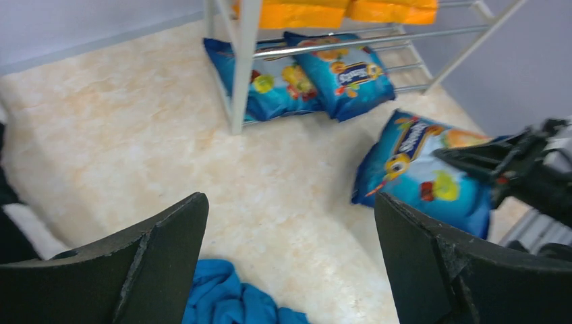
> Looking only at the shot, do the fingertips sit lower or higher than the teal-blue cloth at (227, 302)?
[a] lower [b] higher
[b] higher
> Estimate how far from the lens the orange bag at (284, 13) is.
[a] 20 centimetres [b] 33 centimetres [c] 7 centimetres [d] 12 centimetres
[b] 33 centimetres
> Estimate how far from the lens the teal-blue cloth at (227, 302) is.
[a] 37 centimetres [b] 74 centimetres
[a] 37 centimetres
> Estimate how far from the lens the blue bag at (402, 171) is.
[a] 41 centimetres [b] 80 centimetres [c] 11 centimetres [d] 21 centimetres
[a] 41 centimetres
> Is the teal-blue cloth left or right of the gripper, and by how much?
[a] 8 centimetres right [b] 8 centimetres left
[b] 8 centimetres left
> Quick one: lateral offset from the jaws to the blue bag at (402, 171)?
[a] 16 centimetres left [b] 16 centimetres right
[b] 16 centimetres right
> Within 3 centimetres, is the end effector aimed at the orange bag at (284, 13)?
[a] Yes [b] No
[a] Yes
